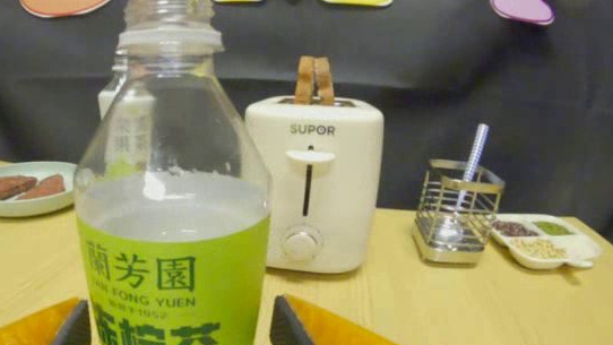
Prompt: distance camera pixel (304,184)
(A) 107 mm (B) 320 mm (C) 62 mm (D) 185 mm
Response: B

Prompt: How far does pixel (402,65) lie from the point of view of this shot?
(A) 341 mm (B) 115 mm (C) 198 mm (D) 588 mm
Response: D

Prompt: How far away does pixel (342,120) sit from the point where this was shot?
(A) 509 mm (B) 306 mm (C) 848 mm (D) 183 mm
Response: B

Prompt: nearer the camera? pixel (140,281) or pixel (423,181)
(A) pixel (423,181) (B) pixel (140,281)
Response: B

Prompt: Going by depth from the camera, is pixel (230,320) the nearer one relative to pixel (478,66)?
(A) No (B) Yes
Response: B

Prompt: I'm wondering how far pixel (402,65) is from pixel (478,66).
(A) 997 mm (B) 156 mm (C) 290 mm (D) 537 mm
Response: B

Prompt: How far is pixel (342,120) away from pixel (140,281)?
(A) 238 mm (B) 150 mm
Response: A

